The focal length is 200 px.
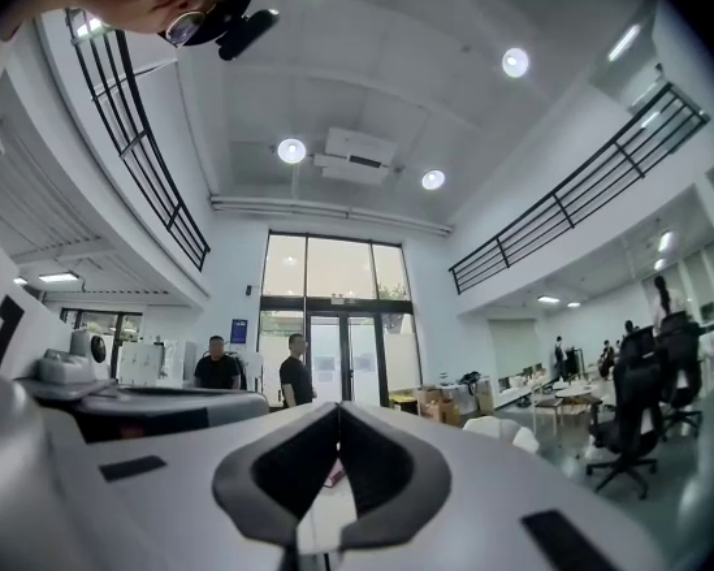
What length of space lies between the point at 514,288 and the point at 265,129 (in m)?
5.738

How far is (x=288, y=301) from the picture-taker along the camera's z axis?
152.84 inches

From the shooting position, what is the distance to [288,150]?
3.225 m

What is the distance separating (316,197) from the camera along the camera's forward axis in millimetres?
4449

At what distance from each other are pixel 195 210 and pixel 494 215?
6206mm

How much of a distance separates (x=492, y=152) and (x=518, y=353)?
5265mm

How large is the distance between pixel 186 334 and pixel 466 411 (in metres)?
5.756

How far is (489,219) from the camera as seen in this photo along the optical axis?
4.055 metres

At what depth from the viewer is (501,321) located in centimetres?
487.8

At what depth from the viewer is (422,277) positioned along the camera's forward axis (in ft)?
15.461

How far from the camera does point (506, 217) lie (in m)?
3.611

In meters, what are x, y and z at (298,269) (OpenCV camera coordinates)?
(-1.297, -0.359, 4.247)

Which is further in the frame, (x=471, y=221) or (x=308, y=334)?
(x=471, y=221)

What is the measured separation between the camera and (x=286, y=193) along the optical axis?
14.155 feet

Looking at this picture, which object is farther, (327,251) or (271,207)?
(327,251)

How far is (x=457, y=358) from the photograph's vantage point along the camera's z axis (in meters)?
4.048

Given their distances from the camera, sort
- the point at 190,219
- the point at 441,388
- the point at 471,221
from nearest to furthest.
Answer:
the point at 190,219 < the point at 441,388 < the point at 471,221

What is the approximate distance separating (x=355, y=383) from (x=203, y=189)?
16.706 feet

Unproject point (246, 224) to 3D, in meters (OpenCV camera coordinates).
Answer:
(-2.500, -1.446, 4.037)

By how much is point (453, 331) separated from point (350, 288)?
261.3cm

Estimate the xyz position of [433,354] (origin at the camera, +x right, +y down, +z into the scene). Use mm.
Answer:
(1674, 1460, 3952)

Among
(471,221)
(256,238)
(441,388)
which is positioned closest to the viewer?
(441,388)
